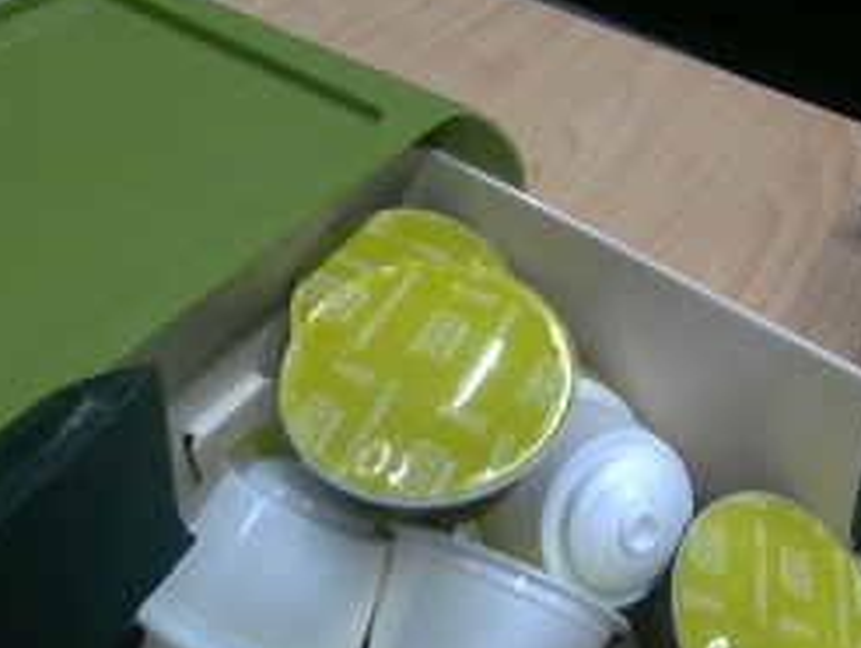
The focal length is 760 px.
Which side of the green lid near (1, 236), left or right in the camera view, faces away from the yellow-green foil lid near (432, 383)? left
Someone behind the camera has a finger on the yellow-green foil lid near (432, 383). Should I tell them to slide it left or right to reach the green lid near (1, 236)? left
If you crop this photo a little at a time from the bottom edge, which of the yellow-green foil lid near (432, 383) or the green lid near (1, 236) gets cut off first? the yellow-green foil lid
